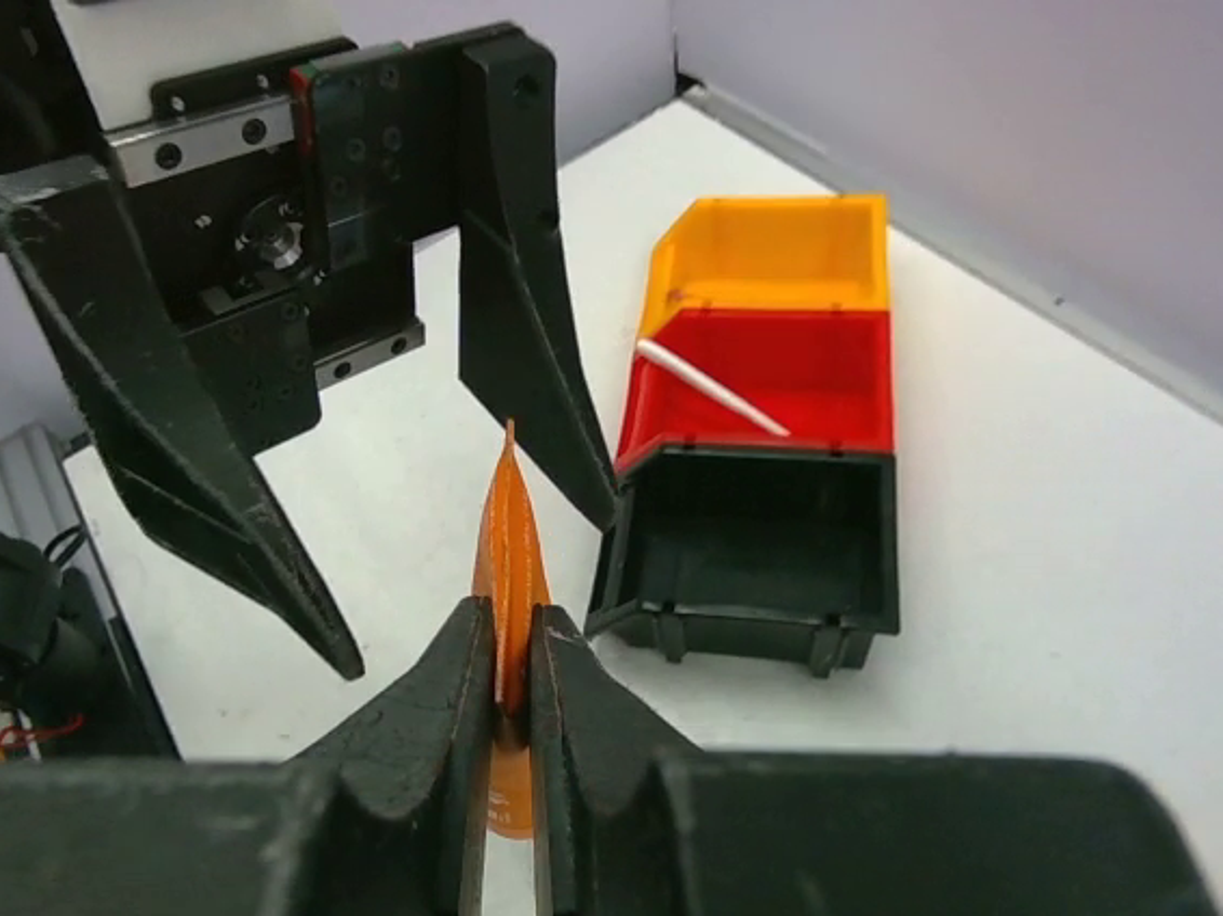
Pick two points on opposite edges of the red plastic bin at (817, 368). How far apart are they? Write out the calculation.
Real span ≈ 17.7 cm
Edge pixels: (628, 393), (891, 374)
Span in the image = √((891 - 628)² + (393 - 374)²) = 264 px
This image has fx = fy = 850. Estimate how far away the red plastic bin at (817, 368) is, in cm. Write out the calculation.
Distance from the camera = focal length · real span / span in the image = 850 · 17.7 / 264 = 57.0 cm
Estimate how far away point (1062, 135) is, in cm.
58.7
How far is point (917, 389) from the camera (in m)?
0.631
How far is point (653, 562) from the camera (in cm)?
58.7
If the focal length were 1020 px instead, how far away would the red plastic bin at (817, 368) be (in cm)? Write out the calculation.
Distance from the camera = focal length · real span / span in the image = 1020 · 17.7 / 264 = 68.4 cm
